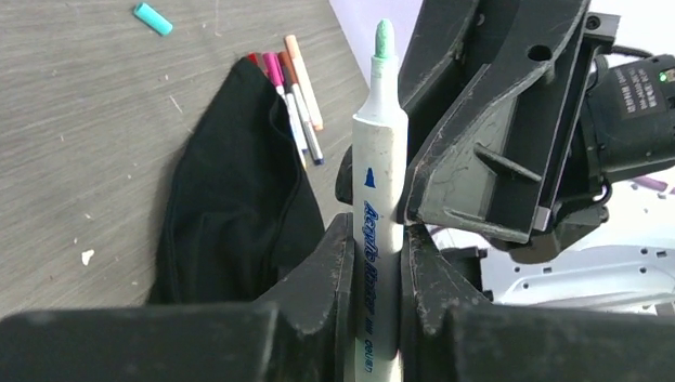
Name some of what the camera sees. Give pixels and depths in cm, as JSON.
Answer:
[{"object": "pen", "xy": [377, 160], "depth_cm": 10.1}]

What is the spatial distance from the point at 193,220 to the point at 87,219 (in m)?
0.074

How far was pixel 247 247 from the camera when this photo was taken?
41.0 centimetres

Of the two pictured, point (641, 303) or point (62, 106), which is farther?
point (641, 303)

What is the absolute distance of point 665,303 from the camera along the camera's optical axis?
1.402 feet

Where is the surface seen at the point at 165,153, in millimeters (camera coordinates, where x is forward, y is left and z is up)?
(394, 139, 31)

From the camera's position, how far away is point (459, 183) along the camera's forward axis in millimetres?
130

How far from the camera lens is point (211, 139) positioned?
42.7cm

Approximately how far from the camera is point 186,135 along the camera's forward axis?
1.369ft

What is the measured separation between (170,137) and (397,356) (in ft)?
1.093

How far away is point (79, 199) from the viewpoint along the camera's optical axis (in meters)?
0.329

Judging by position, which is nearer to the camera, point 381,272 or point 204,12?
point 381,272

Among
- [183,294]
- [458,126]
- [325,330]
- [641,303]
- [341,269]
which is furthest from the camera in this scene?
[641,303]

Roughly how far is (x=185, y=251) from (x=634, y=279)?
397 mm

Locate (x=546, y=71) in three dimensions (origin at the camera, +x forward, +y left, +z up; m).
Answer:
(0.154, -0.072, 0.041)

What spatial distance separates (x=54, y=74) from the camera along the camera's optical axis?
0.338 m

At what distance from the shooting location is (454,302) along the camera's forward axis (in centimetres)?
8.1

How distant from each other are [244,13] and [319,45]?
0.462 feet
